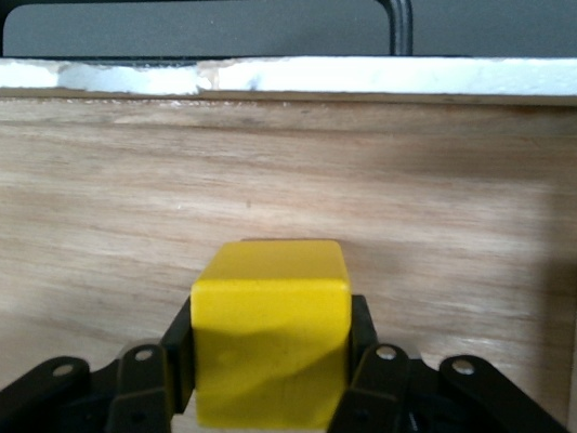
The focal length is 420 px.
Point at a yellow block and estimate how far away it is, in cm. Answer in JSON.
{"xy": [271, 330], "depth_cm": 12.9}
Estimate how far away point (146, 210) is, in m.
0.185
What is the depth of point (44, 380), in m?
0.103
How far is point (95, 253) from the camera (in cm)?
19.0
